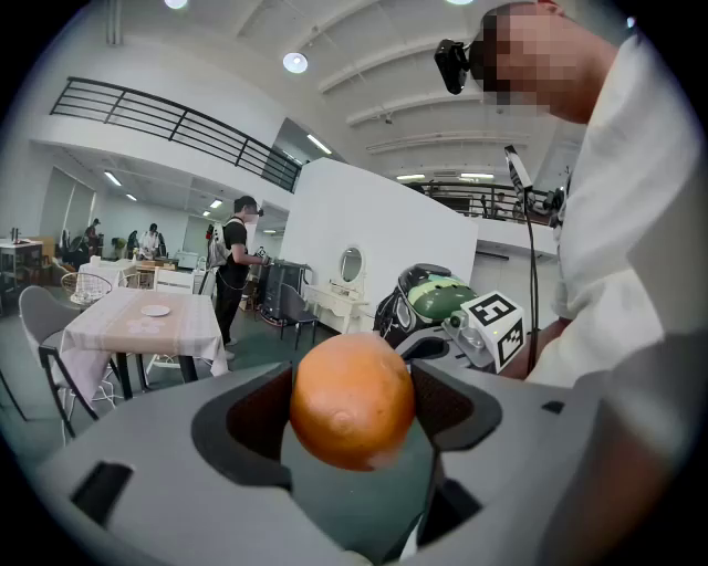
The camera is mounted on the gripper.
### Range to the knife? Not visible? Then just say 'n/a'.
n/a

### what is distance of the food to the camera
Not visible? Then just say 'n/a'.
6 centimetres.

